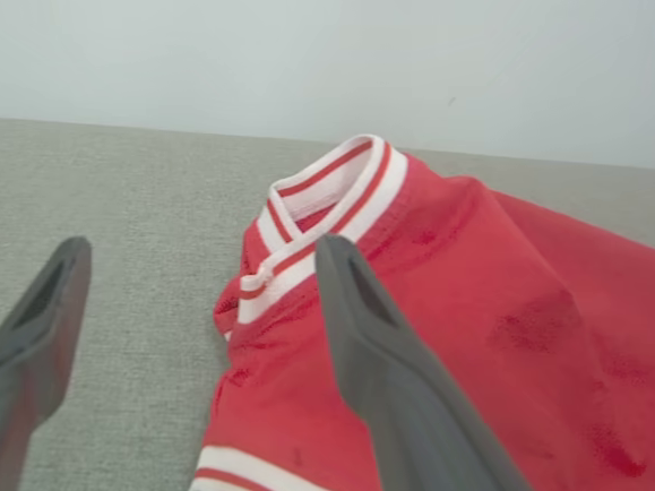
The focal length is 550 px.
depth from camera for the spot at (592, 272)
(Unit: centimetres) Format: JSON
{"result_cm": 28.5}
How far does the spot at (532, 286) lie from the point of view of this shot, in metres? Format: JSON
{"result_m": 0.210}
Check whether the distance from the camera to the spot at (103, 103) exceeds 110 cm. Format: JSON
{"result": false}
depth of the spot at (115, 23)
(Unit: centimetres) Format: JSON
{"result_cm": 54.5}
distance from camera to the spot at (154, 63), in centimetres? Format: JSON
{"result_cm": 57.5}
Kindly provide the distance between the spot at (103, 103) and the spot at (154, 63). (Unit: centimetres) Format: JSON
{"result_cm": 7.5}
